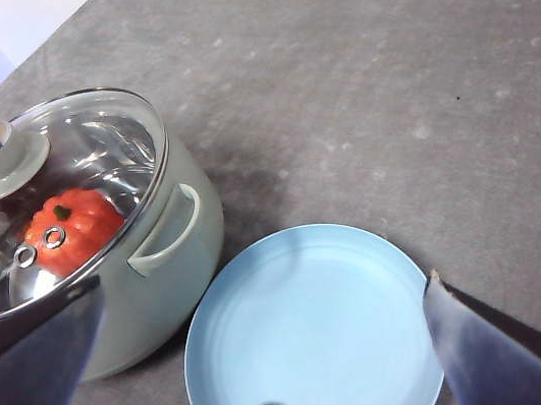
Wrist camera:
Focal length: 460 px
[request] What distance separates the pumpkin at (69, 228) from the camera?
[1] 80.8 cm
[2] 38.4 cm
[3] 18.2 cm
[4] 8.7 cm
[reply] [2] 38.4 cm
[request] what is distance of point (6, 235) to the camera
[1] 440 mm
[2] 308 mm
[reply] [1] 440 mm
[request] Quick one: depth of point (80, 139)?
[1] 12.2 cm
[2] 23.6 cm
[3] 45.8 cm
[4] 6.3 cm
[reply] [3] 45.8 cm
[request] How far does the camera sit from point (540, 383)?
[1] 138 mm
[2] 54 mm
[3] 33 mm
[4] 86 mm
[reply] [4] 86 mm
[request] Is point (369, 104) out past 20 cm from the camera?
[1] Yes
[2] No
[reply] [1] Yes
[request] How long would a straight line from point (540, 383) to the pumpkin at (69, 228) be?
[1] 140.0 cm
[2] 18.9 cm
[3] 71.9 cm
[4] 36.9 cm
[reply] [4] 36.9 cm
